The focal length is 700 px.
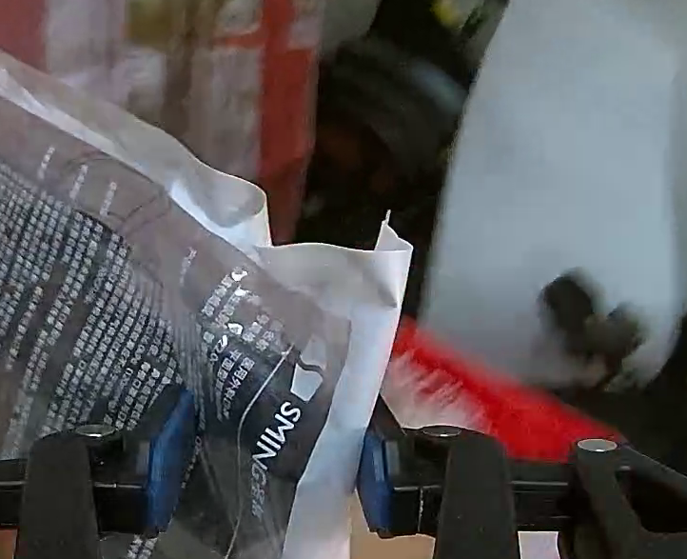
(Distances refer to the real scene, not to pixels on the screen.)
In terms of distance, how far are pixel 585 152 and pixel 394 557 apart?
672 mm

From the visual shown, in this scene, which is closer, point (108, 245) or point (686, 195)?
point (108, 245)

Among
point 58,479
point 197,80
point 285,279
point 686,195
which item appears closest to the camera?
point 58,479

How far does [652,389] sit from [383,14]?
0.637 metres

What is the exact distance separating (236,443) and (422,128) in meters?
0.881

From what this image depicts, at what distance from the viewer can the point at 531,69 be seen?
0.884 m

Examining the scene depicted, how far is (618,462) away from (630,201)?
0.911 metres

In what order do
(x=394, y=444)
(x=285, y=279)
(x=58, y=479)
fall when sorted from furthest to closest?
1. (x=285, y=279)
2. (x=394, y=444)
3. (x=58, y=479)

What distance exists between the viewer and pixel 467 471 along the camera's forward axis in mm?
88

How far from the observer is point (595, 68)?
2.994 feet

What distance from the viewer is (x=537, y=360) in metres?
0.894

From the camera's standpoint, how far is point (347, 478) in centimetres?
12.2

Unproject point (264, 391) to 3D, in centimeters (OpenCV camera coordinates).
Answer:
(-1.4, 2.1, 13.0)

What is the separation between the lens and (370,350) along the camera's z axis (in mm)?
129

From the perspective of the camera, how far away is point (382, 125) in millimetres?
1008

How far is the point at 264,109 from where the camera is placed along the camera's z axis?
889mm

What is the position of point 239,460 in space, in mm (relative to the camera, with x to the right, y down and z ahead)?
(-19, 34, 129)

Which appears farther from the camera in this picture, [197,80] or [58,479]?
[197,80]

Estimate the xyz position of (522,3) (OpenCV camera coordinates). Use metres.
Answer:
(0.236, -0.347, 0.843)

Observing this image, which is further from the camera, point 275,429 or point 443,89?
point 443,89

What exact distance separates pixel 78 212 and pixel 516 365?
809 mm

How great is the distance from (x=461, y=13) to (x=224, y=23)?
331mm

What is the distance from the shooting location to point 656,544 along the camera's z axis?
67mm
